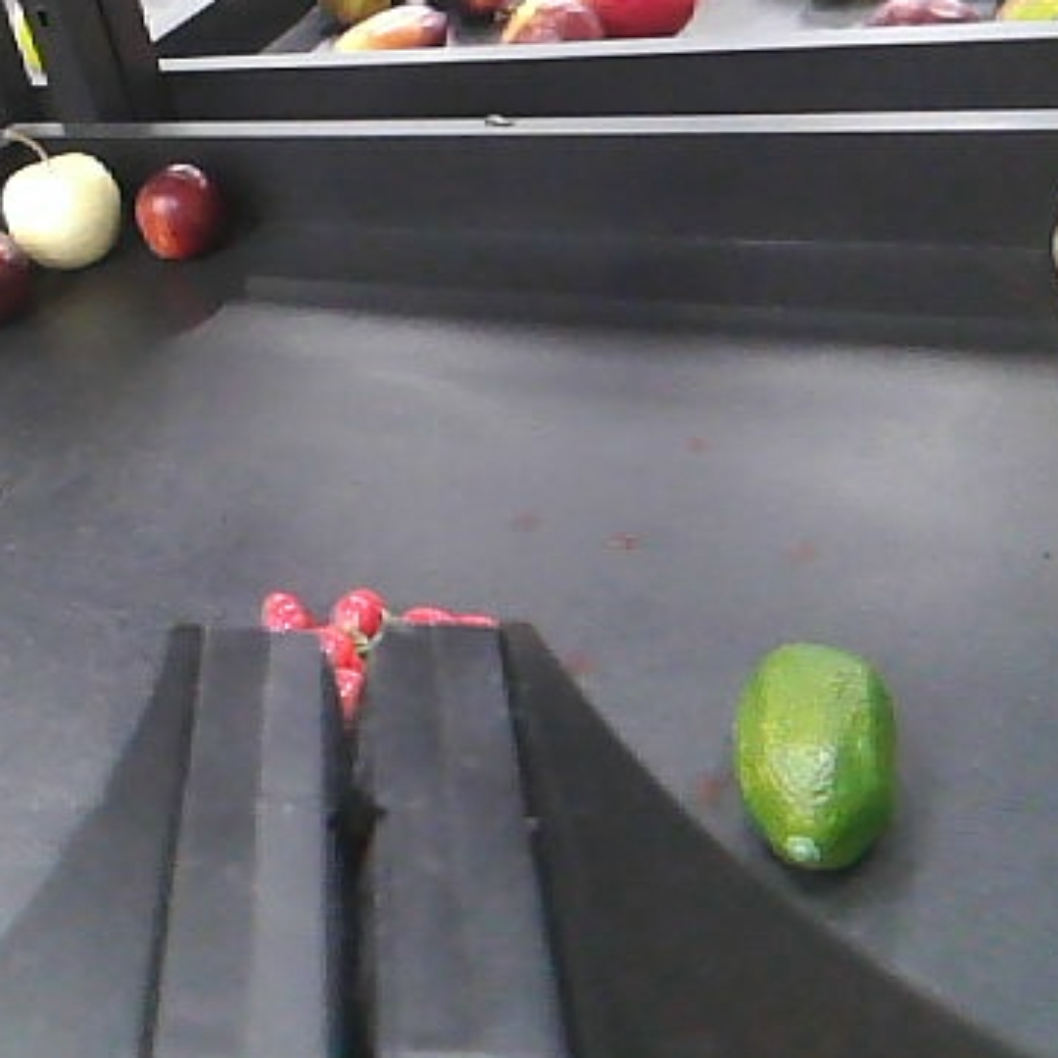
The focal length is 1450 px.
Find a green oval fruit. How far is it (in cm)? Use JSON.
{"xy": [818, 742], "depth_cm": 45.8}
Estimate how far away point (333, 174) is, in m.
0.974
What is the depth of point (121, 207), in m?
1.062
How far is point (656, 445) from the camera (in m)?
0.698
